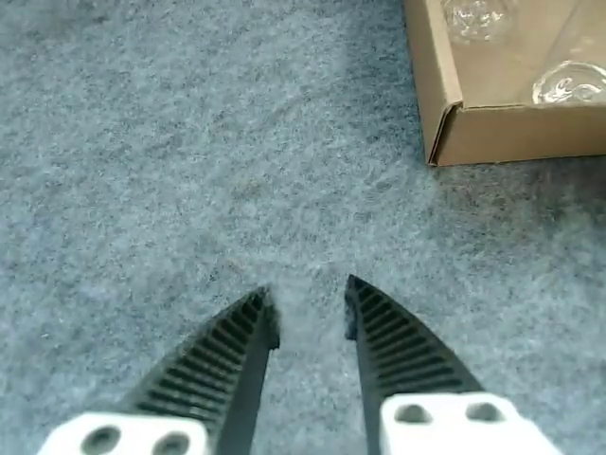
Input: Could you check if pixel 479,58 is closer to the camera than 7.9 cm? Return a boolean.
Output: False
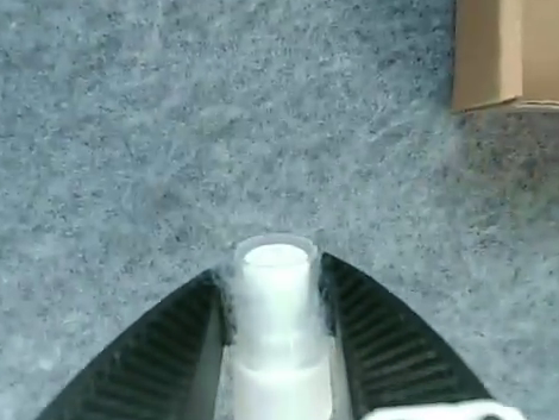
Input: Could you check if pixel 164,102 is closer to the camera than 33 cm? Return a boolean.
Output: True
